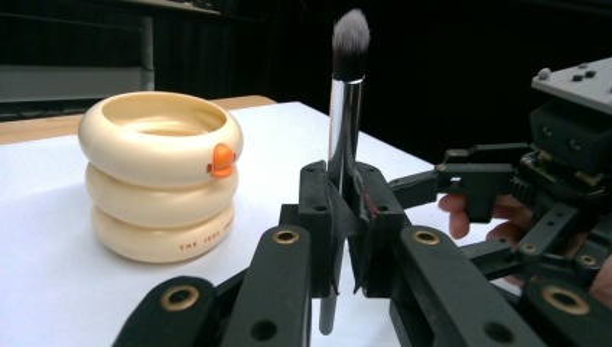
> what depth is the white table near x=44, y=288 at
[mm] Reply in plain English.
Maybe 191 mm.
> Tell me the distance from the viewpoint to the makeup brush near x=345, y=136. [mm] Reply in plain English.
93 mm, roughly.
> For this image, determine the depth of the spot at x=403, y=252. [mm] Reply in plain English.
The depth is 71 mm.
> What's the 3D distance the cream ringed holder near x=159, y=174 to the makeup brush near x=345, y=136? [mm] Reply in plain English.
About 131 mm apart.
> what depth is the cream ringed holder near x=159, y=174 at
[mm] Reply in plain English.
181 mm or so.
> Checking: how far is the white table near x=44, y=288 from the spot at x=52, y=51? [mm] Reply in plain English.
Estimated: 1539 mm.
> What's the range from the camera to the spot at x=175, y=269? [mm] Reply in plain English.
It's roughly 225 mm from the lens.
